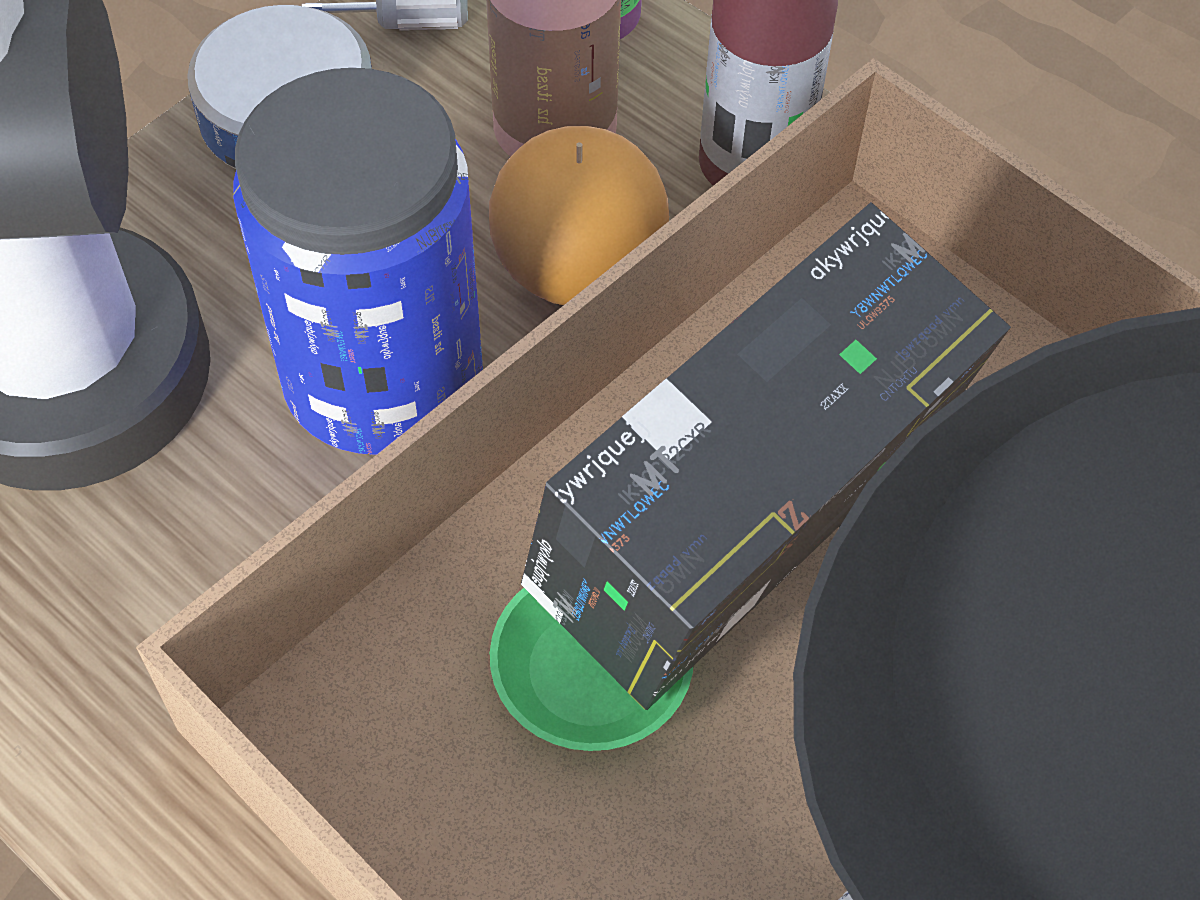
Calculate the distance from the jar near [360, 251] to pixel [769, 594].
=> 21.7 centimetres
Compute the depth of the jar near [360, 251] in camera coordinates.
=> 61.8 centimetres
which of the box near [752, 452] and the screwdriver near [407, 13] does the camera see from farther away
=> the screwdriver
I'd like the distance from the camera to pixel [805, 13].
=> 71.8 centimetres
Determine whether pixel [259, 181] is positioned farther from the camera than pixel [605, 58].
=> no
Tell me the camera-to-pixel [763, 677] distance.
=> 68.0 centimetres
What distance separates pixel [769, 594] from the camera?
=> 69.9 centimetres
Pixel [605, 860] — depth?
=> 64.1 centimetres
